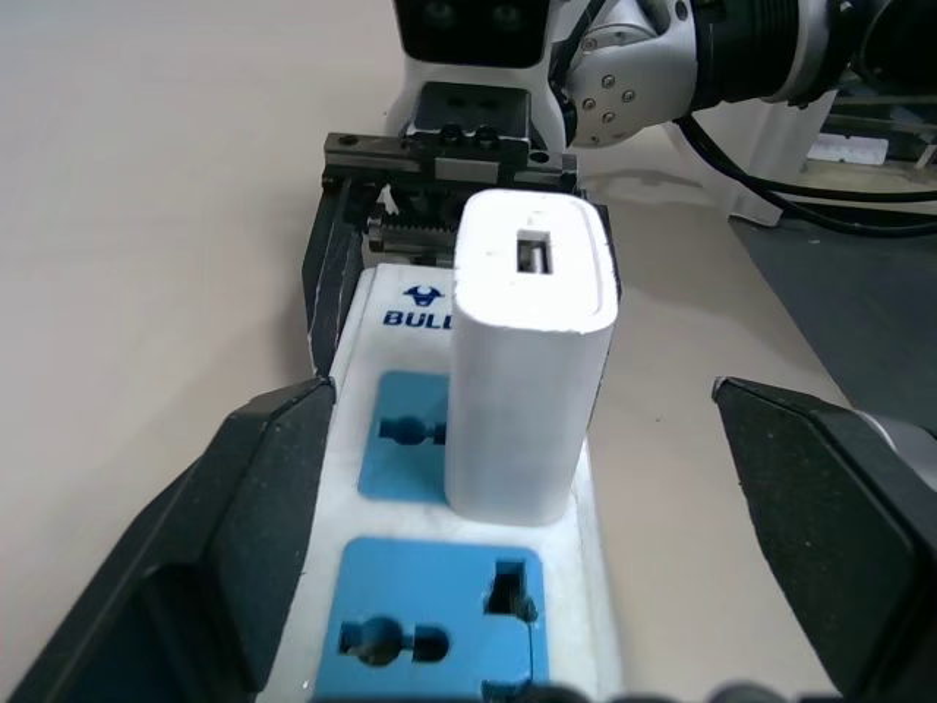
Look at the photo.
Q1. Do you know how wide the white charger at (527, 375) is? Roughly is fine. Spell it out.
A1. twenty-four millimetres

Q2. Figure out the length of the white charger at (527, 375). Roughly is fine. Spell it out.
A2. sixty-five millimetres

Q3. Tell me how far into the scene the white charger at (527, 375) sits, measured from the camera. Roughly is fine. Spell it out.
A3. ninety-one millimetres

